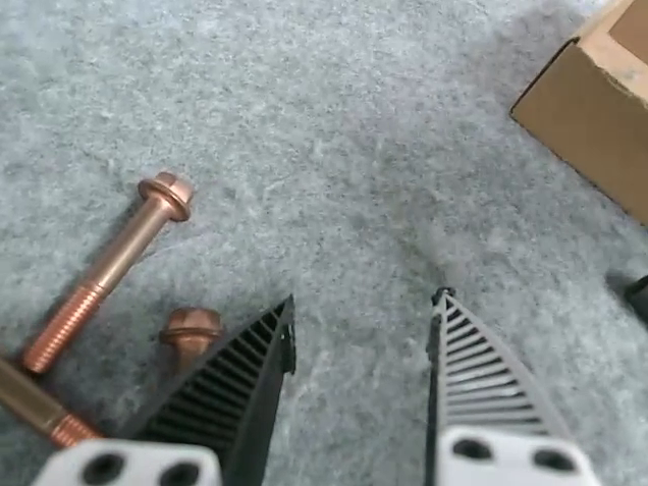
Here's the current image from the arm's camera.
Kindly provide the distance between pixel [375, 83] and pixel [62, 59]. (Unit: inches)
approximately 5.7 inches

depth from camera for pixel [457, 57]
(Unit: inches)
approximately 10.7 inches

Find the depth of pixel [602, 413]. (Unit: inches)
approximately 7.1 inches

depth check: pixel [326, 96] vs pixel [75, 133], which is farther
pixel [326, 96]

